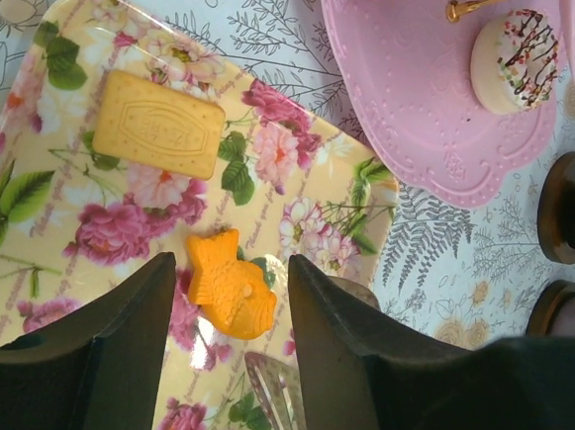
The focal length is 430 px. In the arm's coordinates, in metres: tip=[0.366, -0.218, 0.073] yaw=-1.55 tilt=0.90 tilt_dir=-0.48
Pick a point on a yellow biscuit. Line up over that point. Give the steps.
Yellow biscuit: at (158, 126)
Spot straight below the gripper: (167, 236)
Gap right in the image ≈ -0.006 m
Gap up in the image ≈ 0.050 m
Image right, in the arm's axes = (cos(yaw), sin(yaw)) = (cos(-1.55), sin(-1.55)) = (0.021, -1.000)
Image up, in the arm's axes = (-sin(yaw), cos(yaw)) = (1.000, 0.021)
Move = gap right · image right + gap up · image up = -0.006 · (0.021, -1.000) + 0.050 · (1.000, 0.021) = (0.050, 0.007) m
New position = tip + move = (0.366, -0.218) + (0.050, 0.007) = (0.416, -0.211) m
Distance to move = √(0.050² + 0.007²) = 0.050 m
Lined up before moving (within 0.02 m)? 0.050 ≥ 0.02, so no
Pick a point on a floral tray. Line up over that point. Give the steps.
Floral tray: at (71, 214)
Spot straight below the gripper: (167, 236)
Gap right in the image ≈ -0.042 m
Gap up in the image ≈ 0.013 m
Image right, in the arm's axes = (cos(yaw), sin(yaw)) = (cos(-1.55), sin(-1.55)) = (0.021, -1.000)
Image up, in the arm's axes = (-sin(yaw), cos(yaw)) = (1.000, 0.021)
Move = gap right · image right + gap up · image up = -0.042 · (0.021, -1.000) + 0.013 · (1.000, 0.021) = (0.012, 0.042) m
New position = tip + move = (0.366, -0.218) + (0.012, 0.042) = (0.378, -0.176) m
Distance to move = √(0.012² + 0.042²) = 0.044 m
Lined up before moving (within 0.02 m)? 0.044 ≥ 0.02, so no
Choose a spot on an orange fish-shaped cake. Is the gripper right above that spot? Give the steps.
Orange fish-shaped cake: at (235, 298)
Spot straight below the gripper: (167, 236)
Gap right in the image ≈ 0.026 m
Gap up in the image ≈ -0.030 m
Image right, in the arm's axes = (cos(yaw), sin(yaw)) = (cos(-1.55), sin(-1.55)) = (0.021, -1.000)
Image up, in the arm's axes = (-sin(yaw), cos(yaw)) = (1.000, 0.021)
Move = gap right · image right + gap up · image up = 0.026 · (0.021, -1.000) + (-0.030) · (1.000, 0.021) = (-0.029, -0.027) m
New position = tip + move = (0.366, -0.218) + (-0.029, -0.027) = (0.337, -0.245) m
Distance to move = √((-0.029)² + (-0.027)²) = 0.040 m
Lined up (within 0.02 m)? 0.040 ≥ 0.02, so no
